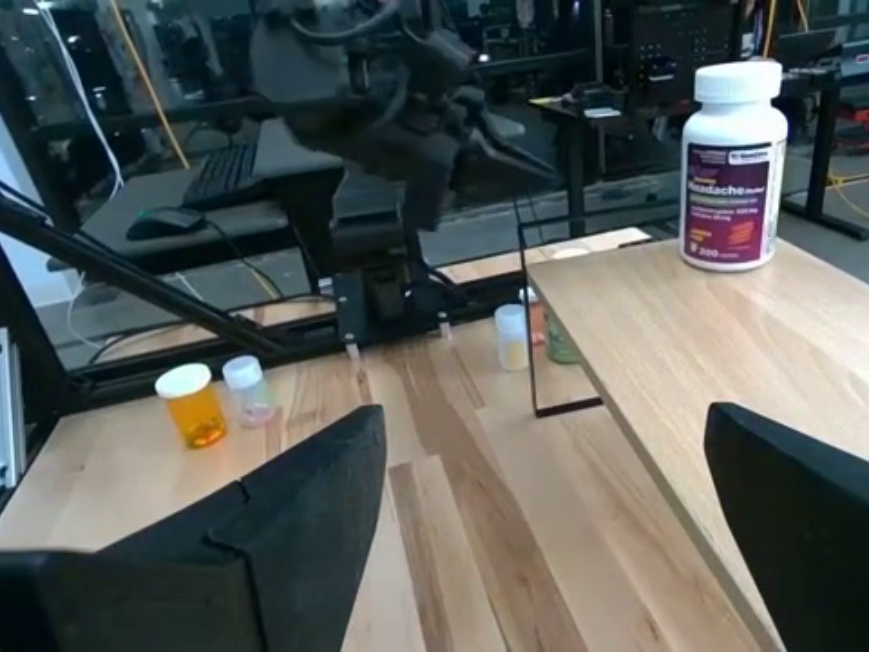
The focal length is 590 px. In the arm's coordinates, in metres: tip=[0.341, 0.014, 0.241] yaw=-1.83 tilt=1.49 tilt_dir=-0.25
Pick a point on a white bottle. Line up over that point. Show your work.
White bottle: pixel (737, 129)
Going straight down, the gripper lands: below the picture
Gap right in the picture ≈ 0.137 m
Gap up in the picture ≈ 0.287 m
Picture right, in the arm's axes = (cos(yaw), sin(yaw)) = (cos(-1.83), sin(-1.83)) = (-0.256, -0.967)
Picture up, in the arm's axes = (-sin(yaw), cos(yaw)) = (0.967, -0.256)
Move = gap right · picture right + gap up · picture up = 0.137 · (-0.256, -0.967) + 0.287 · (0.967, -0.256) = (0.242, -0.206) m
New position = tip + move = (0.341, 0.014) + (0.242, -0.206) = (0.583, -0.192) m
Distance to move = √(0.242² + (-0.206)²) = 0.318 m
Lined up already (within 0.02 m)? 0.318 ≥ 0.02, so no
